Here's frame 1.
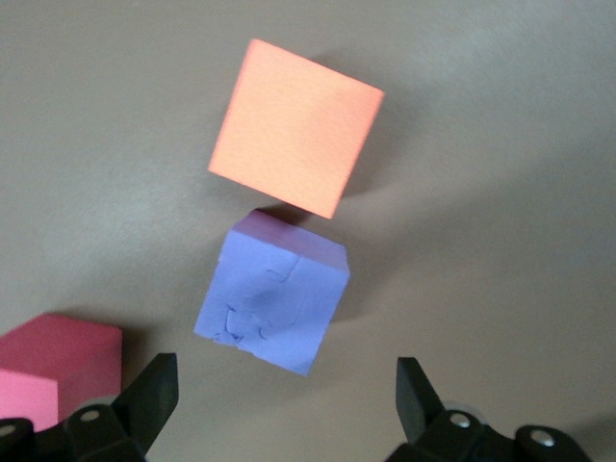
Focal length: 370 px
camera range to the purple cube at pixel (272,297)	0.181 metres
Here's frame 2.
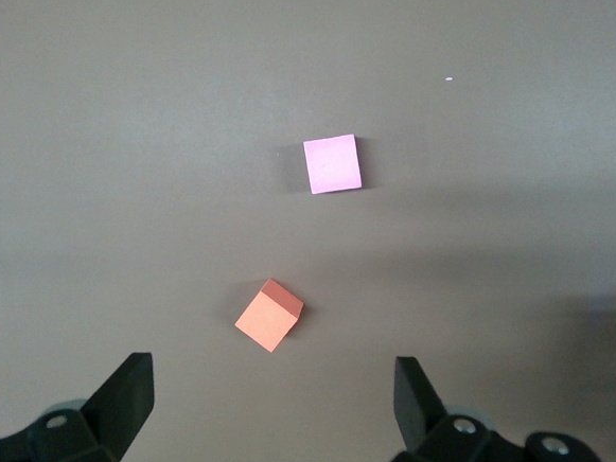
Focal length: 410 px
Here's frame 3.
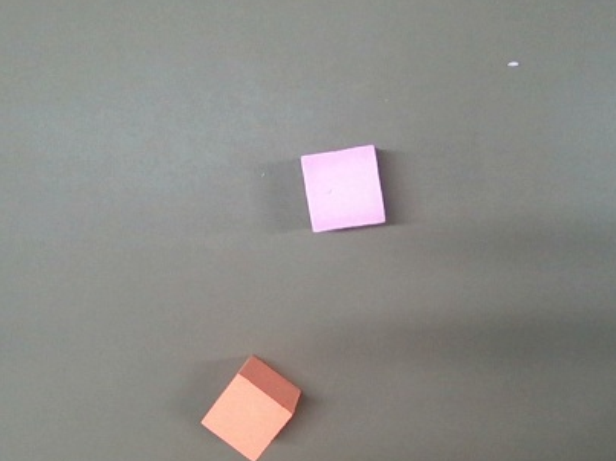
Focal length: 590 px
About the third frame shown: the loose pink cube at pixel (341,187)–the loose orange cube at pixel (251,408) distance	0.205 metres
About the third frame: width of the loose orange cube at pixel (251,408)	0.061 metres
